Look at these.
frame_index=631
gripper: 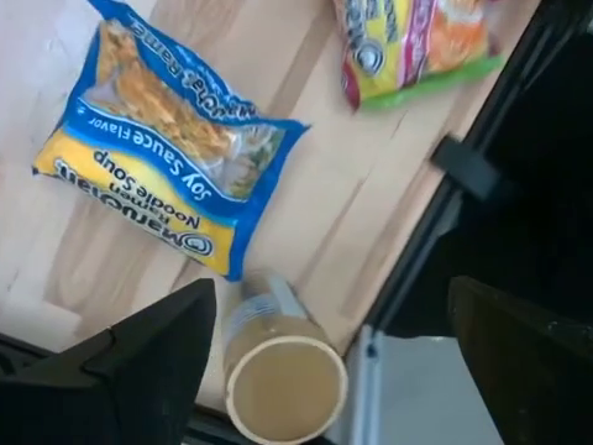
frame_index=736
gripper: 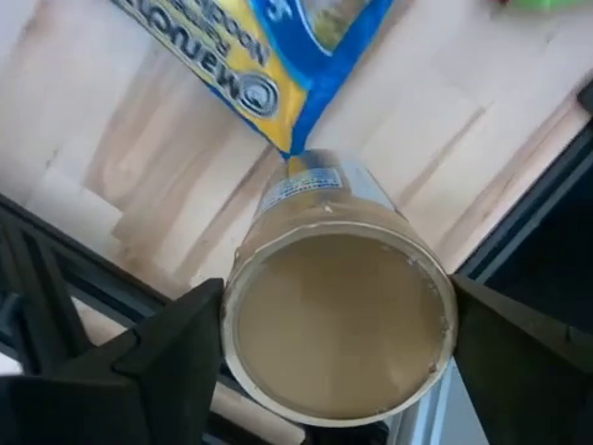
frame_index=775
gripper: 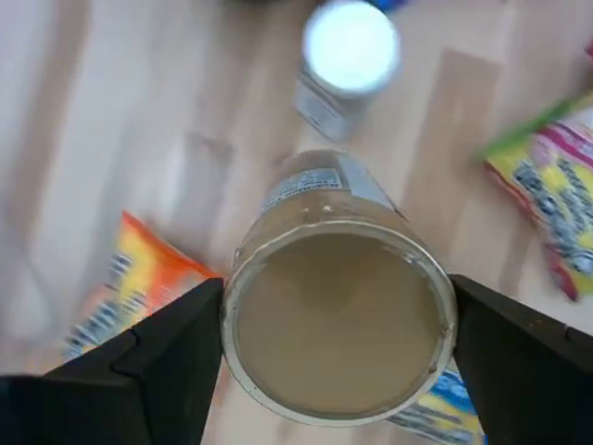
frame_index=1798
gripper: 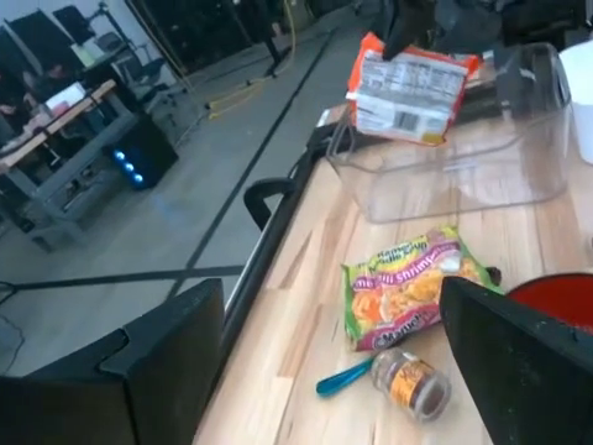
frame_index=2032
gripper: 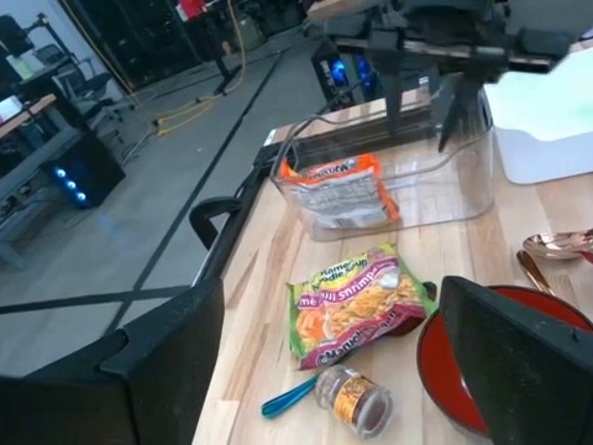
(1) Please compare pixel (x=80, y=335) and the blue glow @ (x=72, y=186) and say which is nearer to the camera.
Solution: Pixel (x=80, y=335)
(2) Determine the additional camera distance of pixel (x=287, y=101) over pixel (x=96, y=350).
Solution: 139.2 inches
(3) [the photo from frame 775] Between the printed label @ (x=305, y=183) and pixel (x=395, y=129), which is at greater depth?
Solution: Pixel (x=395, y=129)
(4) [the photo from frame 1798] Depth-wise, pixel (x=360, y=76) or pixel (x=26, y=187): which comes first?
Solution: Pixel (x=360, y=76)
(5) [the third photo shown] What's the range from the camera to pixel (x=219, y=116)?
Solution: 12.1 inches
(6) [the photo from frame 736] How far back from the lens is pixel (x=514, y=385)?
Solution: 2.9 inches
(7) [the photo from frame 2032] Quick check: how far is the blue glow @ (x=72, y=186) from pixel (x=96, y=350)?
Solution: 152.6 inches
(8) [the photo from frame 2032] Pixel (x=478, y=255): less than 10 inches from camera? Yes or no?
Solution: No
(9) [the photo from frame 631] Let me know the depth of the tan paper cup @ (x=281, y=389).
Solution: 7.7 inches
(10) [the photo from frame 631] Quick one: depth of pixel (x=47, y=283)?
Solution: 10.5 inches
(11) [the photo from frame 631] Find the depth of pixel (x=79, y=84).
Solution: 8.9 inches
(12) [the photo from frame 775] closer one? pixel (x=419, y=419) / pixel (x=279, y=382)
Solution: Pixel (x=279, y=382)
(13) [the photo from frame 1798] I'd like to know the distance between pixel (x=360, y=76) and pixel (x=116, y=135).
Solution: 140.8 inches
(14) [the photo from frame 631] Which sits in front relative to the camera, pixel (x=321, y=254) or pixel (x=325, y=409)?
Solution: Pixel (x=325, y=409)
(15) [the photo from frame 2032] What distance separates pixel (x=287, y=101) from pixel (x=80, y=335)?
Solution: 97.3 inches
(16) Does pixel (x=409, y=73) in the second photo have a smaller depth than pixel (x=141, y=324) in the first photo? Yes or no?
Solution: No
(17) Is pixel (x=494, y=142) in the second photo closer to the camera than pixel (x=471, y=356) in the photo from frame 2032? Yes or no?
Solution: No
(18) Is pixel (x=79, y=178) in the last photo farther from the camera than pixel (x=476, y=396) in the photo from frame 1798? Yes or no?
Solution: Yes
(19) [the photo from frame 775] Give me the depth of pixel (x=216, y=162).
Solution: 12.1 inches
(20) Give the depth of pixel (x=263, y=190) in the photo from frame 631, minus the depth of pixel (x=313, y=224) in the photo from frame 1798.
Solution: -13.3 inches
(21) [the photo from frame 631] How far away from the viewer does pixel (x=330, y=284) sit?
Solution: 12.4 inches
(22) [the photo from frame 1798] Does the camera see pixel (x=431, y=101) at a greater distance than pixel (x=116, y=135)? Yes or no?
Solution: No
